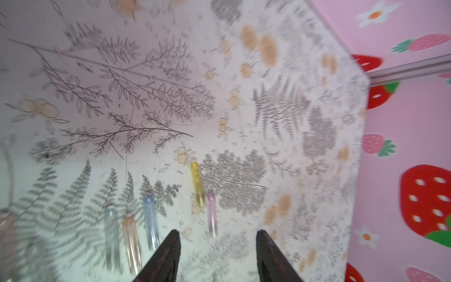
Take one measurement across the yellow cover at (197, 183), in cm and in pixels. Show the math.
Physical size ≈ 5.1 cm
Opposite edges: (193, 161), (202, 207)
Apparent size = √((202 − 193)² + (207 − 161)²) = 47 px
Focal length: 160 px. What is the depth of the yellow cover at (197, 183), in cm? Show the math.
Depth = focal length × physical size ÷ apparent size = 160 × 5.1 ÷ 47 = 17.4 cm
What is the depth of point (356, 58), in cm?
43.8
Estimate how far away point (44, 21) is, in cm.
10.6
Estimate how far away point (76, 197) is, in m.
0.121
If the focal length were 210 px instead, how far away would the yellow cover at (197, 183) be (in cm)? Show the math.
Depth = focal length × physical size ÷ apparent size = 210 × 5.1 ÷ 47 = 22.8 cm
